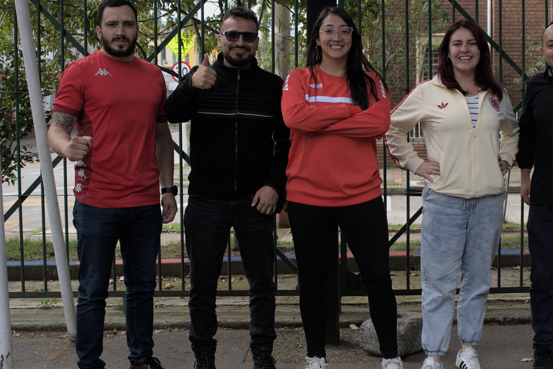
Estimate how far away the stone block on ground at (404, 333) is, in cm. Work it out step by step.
Endpoints: (359, 336), (421, 335)
Actual span ≈ 37.1 cm
Apparent span = sqrt((421 - 359)^2 + (336 - 335)^2) = 62 px
Focal length ≈ 880 px
Distance = focal length * actual span / apparent span = 880 * 37.1 / 62 = 526.6 cm
